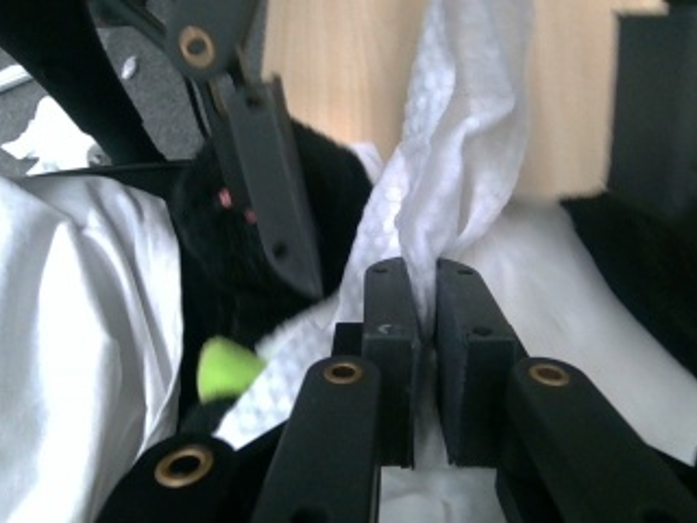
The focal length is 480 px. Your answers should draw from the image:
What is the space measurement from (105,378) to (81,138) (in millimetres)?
891

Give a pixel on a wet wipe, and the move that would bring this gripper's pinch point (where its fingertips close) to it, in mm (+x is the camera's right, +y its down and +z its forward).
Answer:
(454, 164), offset (10, -29, -4)

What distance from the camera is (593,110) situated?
9.04 inches

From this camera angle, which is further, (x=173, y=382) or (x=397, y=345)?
(x=173, y=382)

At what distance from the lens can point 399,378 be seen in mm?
75

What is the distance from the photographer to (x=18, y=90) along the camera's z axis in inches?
43.57

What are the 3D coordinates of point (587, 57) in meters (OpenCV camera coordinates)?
(0.123, -0.105, 0.236)

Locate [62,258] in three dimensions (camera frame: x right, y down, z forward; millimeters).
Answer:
(-181, -2, 306)

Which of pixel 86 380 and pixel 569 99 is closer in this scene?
pixel 569 99

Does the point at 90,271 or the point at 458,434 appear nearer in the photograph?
the point at 458,434

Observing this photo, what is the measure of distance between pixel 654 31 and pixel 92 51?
395 millimetres

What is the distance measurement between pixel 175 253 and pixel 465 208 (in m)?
0.275

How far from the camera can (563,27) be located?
0.787 ft

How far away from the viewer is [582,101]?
0.760 feet

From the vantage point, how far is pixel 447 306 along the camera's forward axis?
3.42 inches

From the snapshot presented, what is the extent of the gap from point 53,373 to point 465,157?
28.4 centimetres

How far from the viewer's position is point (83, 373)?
29.0 centimetres

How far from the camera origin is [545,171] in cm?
22.5
